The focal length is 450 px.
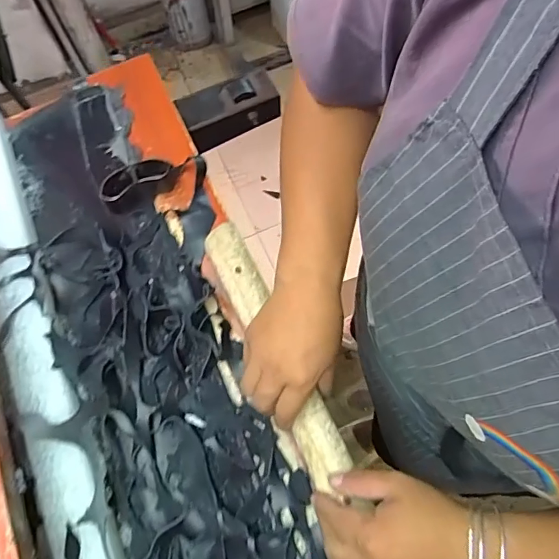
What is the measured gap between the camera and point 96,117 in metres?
0.58

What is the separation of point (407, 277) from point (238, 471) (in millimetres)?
260

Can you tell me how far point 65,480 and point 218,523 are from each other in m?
0.14

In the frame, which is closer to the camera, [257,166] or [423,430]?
[423,430]

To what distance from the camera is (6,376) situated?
1.486ft

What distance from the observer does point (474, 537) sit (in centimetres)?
31.7

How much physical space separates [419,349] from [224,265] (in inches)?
9.56

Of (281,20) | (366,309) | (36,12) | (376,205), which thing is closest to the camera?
(376,205)

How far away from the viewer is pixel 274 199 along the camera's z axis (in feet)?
5.63

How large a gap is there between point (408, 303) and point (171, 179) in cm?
36.2

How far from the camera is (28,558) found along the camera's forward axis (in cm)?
35.8

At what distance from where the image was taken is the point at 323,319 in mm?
375

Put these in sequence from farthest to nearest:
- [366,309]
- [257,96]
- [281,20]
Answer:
[281,20] → [257,96] → [366,309]

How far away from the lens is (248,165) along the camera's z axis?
1730 millimetres

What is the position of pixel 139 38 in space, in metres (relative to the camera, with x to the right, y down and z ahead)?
(-0.629, -1.084, 2.024)

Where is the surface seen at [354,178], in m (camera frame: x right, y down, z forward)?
(0.063, -0.085, 0.379)

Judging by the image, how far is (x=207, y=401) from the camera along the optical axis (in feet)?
1.45

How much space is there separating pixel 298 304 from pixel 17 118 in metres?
0.50

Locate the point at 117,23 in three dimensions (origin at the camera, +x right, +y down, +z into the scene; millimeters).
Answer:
(-698, -1106, 1940)

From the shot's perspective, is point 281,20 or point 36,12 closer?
point 36,12

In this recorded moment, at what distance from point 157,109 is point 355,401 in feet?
3.14

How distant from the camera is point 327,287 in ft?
1.25

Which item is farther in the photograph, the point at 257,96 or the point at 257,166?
the point at 257,166
